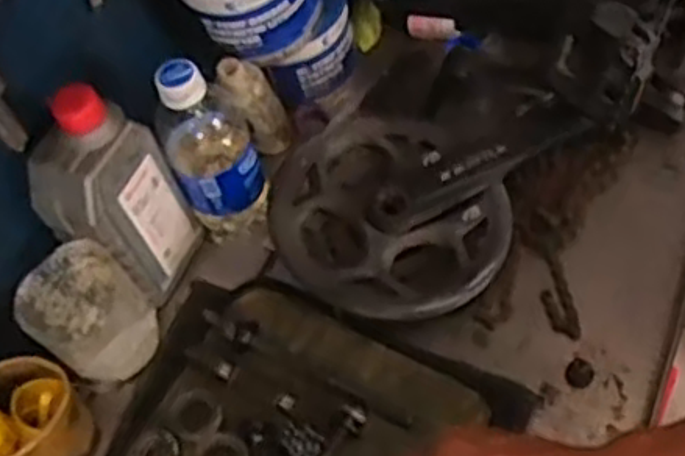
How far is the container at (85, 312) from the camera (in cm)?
64.4
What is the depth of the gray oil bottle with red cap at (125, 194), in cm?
64.7
